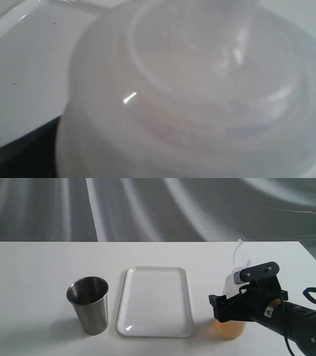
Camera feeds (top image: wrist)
From this vantage point, how far off is the spot at pixel <21, 79>? Use mm. Roughly is fine.
=> 244 millimetres.
the camera and the spot at pixel <14, 90> more than 100 millimetres apart? True or false?
=> True.
Looking at this photo, what's the depth of the spot at pixel <228, 30>? Use mm. Roughly is fine.
=> 330 millimetres.
which is deeper the spot at pixel <305, 26> or the spot at pixel <58, 60>
=> The spot at pixel <305, 26>.
I'd like the distance from the camera to the spot at pixel <22, 28>. Use mm. Roughly is fine.
=> 298 millimetres.
What distance is the spot at pixel <37, 16> from the camera at? Use mm. Roughly is fine.
=> 316 millimetres.
